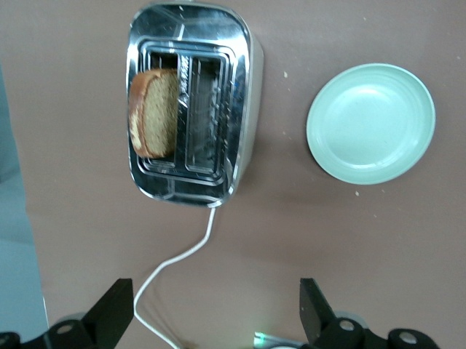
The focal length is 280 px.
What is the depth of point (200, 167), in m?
0.368
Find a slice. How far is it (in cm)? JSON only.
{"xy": [153, 108], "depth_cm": 32.6}
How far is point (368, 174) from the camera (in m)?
0.497
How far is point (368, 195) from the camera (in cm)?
52.4
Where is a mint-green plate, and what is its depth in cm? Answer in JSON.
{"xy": [371, 119], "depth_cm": 47.6}
